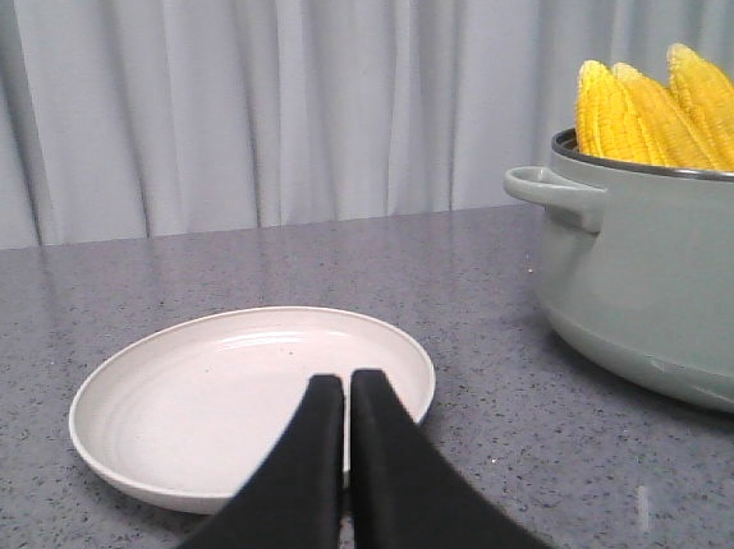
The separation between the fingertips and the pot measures 25.9 centimetres.
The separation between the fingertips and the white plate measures 26.6 centimetres.
